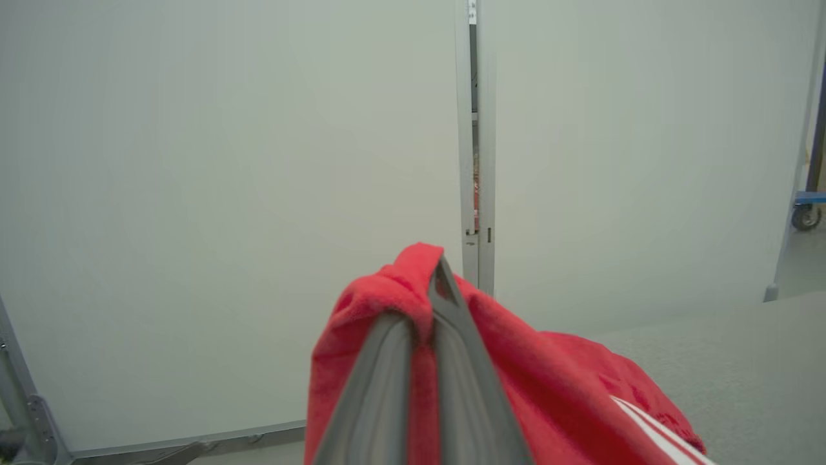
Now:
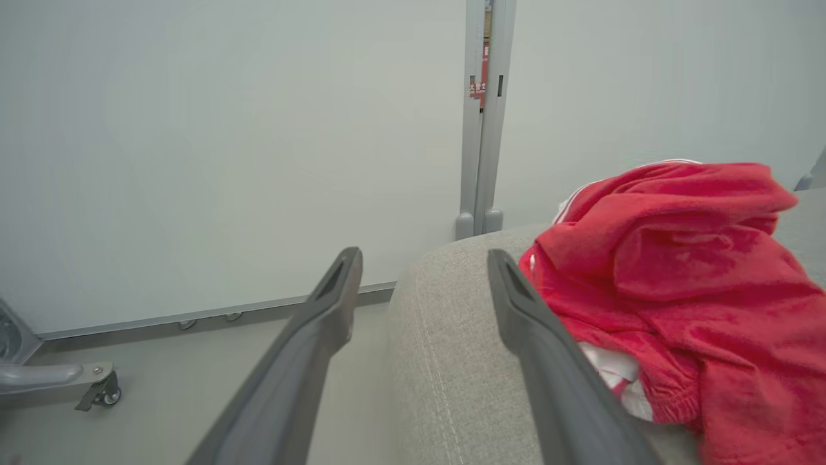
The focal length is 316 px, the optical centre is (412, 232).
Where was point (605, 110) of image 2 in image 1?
[575, 249]
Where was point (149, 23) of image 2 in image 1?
[242, 201]
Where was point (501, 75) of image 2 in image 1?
[489, 227]
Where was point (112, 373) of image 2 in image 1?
out of view
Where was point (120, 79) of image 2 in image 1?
[212, 236]
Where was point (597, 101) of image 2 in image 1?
[567, 243]
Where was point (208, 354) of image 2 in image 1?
out of view
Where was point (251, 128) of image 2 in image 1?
[301, 269]
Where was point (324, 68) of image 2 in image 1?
[360, 227]
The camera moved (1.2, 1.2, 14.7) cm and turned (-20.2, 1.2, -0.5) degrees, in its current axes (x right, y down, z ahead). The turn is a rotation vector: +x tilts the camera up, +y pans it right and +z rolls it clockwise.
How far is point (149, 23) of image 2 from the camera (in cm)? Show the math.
Same point in image 1: (242, 201)
Lens distortion: too large to triangulate
Depth ≈ 41.5 cm
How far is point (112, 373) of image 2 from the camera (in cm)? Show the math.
Same point in image 1: out of view, so can't triangulate
Depth ≈ 57.3 cm
